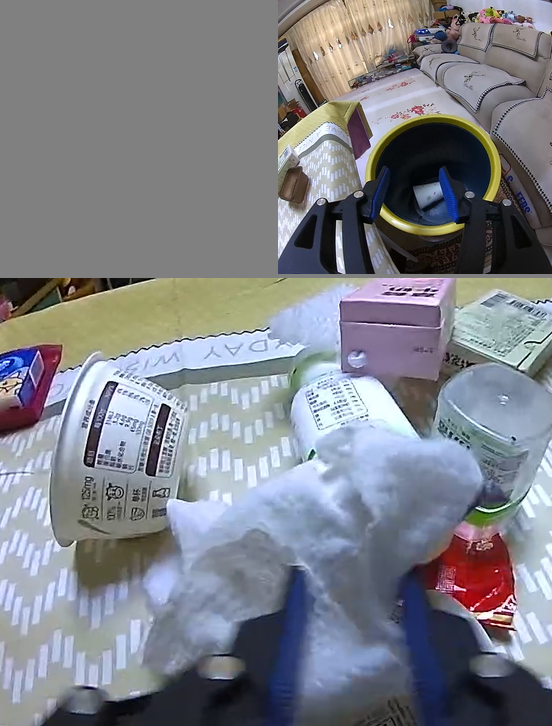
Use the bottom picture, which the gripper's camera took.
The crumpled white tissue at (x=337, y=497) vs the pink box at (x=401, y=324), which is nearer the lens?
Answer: The crumpled white tissue.
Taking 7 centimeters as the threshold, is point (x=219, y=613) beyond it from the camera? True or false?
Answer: True.
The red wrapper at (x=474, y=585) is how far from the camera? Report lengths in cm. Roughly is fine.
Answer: About 19 centimeters.
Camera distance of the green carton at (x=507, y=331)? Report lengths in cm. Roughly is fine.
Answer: About 29 centimeters.
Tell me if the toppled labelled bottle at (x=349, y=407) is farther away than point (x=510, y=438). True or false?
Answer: True.
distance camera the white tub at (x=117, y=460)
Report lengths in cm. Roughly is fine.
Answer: About 19 centimeters.
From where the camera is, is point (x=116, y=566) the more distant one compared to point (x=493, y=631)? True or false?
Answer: True.
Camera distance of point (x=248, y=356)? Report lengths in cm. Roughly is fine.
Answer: About 35 centimeters.
